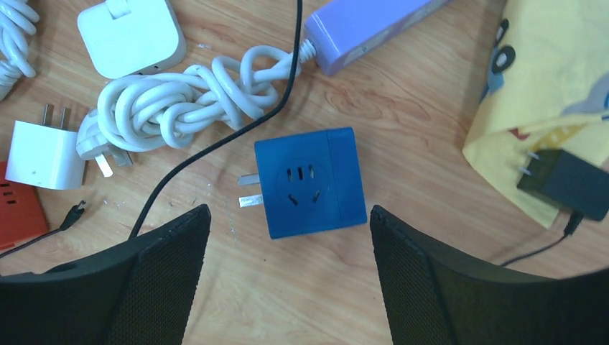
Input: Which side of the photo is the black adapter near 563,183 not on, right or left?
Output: Left.
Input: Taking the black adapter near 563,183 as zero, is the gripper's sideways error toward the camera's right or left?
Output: Left.
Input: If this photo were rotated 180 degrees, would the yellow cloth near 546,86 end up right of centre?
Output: No.
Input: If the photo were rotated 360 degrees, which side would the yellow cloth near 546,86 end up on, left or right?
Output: Right.
